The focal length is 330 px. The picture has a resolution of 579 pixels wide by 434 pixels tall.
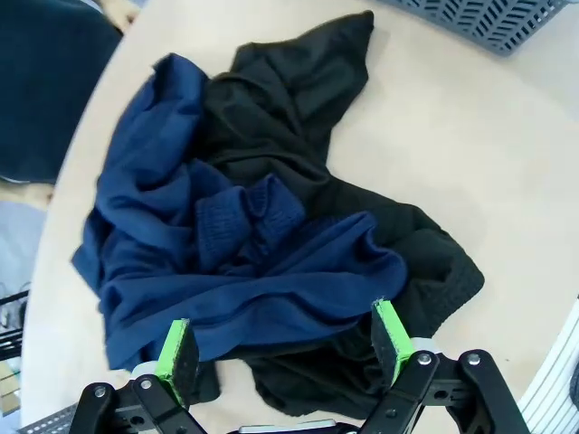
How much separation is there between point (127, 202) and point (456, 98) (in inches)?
11.41

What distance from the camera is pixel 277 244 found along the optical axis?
23.7 centimetres

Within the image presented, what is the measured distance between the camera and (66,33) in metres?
0.348

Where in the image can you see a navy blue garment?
(237, 272)

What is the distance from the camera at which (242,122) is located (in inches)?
9.87

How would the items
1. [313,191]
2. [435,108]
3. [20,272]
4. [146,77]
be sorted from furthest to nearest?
[20,272], [146,77], [435,108], [313,191]

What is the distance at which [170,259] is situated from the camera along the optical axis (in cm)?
21.0

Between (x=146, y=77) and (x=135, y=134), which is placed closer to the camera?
(x=135, y=134)

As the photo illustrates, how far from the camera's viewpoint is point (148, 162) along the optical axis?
22.1 cm

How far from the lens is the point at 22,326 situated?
1.439m

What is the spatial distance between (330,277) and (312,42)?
0.197m

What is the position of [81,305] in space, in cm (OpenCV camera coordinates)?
(-24.8, 10.3, 32.9)

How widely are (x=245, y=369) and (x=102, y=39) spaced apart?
53.0 cm

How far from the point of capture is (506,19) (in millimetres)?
193

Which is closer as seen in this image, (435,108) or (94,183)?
(435,108)

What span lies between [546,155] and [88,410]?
1.230 feet

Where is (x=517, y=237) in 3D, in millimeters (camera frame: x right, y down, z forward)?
(212, 17, 251)

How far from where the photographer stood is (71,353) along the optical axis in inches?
13.13
